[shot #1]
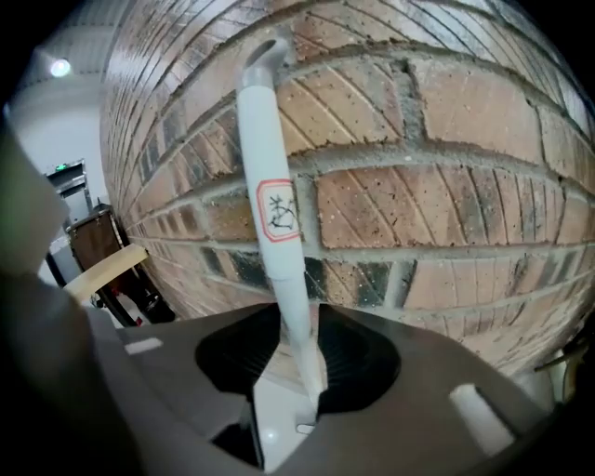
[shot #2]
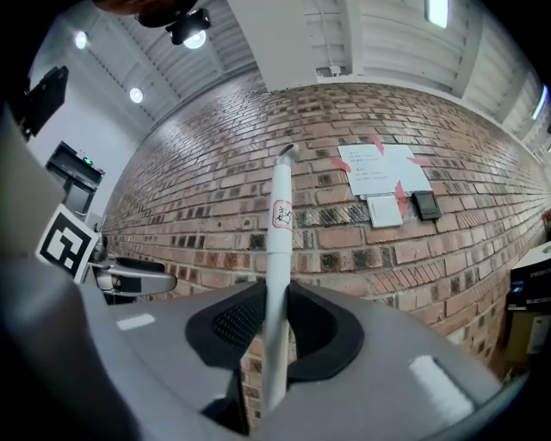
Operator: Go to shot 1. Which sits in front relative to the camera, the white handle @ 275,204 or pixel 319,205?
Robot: the white handle @ 275,204
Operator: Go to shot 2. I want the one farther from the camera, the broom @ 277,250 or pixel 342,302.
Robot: the broom @ 277,250
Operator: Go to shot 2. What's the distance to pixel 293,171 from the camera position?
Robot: 0.43 m
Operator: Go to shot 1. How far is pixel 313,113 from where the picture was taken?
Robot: 0.06 m
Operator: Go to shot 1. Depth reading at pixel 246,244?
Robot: 0.13 m
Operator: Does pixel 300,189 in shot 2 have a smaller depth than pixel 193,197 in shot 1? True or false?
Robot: false
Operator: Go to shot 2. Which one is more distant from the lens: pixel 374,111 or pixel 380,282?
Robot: pixel 374,111
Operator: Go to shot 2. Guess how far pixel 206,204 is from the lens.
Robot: 0.49 m
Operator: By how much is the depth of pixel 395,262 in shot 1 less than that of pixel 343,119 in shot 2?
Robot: 0.39 m
